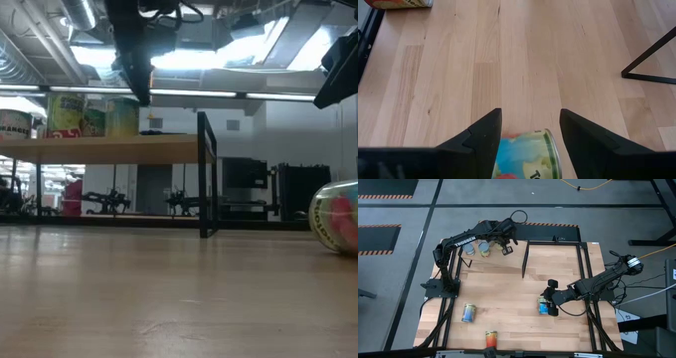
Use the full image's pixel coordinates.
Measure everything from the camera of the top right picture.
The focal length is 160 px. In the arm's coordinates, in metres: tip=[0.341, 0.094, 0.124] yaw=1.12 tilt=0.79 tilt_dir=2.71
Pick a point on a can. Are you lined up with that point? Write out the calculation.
Can: pixel (527, 154)
Going straight down, the gripper lands at: (526, 135)
Error right in the picture ~ 0.000 m
Error up in the picture ~ -0.020 m
Picture right, in the arm's axes = (cos(yaw), sin(yaw)) = (cos(1.12), sin(1.12)) = (0.436, 0.900)
Picture up, in the arm's axes = (-sin(yaw), cos(yaw)) = (-0.900, 0.436)
Move = error right * picture right + error up * picture up = 0.000 * (0.436, 0.900) + (-0.020) * (-0.900, 0.436) = (0.018, -0.009) m
New position = tip + move = (0.341, 0.094) + (0.018, -0.009) = (0.359, 0.085) m
Distance to move = sqrt(0.018**2 + (-0.009)**2) = 0.02012 m
Lined up (within 0.02 m)? 0.02012 >= 0.02, so no
